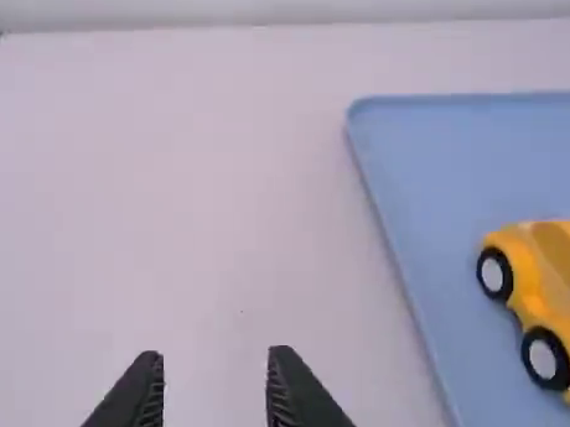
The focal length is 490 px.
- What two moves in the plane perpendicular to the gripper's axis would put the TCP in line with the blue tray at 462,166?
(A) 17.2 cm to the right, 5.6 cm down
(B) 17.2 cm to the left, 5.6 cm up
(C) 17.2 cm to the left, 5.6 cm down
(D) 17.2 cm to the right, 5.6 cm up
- (A)
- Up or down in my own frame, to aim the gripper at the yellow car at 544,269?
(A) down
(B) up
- (A)
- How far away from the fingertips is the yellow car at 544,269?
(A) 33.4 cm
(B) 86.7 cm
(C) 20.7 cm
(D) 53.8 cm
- (C)
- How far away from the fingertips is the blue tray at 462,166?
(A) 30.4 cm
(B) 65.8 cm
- (A)
